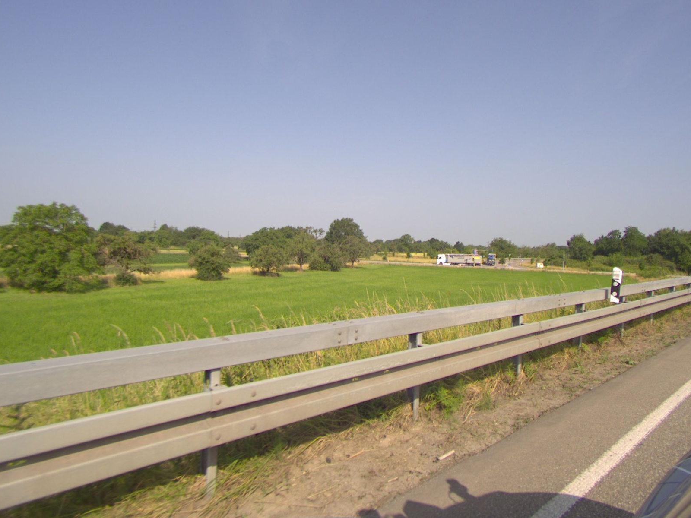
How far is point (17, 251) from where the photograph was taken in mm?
44301

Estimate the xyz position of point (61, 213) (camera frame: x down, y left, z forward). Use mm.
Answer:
(-4692, 30145, 45247)

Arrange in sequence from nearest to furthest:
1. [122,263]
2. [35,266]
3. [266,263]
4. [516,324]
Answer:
1. [516,324]
2. [35,266]
3. [122,263]
4. [266,263]

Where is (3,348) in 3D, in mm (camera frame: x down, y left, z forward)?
(4323, 17221, 21460)

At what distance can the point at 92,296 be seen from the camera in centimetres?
4090

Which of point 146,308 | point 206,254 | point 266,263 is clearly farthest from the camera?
point 266,263

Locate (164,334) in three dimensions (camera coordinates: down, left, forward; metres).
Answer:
(4.43, 11.05, 26.09)

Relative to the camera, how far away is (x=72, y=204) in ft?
155

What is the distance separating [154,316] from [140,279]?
36.5m

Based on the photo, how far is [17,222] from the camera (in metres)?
45.1

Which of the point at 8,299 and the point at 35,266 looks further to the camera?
the point at 35,266

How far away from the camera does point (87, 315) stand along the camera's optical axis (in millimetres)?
30300

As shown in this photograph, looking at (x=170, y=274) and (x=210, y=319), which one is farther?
(x=170, y=274)

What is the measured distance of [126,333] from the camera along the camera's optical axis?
84.7 feet

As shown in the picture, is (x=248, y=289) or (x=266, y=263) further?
(x=266, y=263)

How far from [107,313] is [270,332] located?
13317 mm

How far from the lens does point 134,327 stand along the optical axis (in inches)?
1093

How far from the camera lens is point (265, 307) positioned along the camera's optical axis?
37.3 meters

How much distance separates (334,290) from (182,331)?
1201 inches

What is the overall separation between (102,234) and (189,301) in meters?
22.6

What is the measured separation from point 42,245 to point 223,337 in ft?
97.9

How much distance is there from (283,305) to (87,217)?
25.6m

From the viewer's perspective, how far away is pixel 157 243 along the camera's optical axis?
188 ft
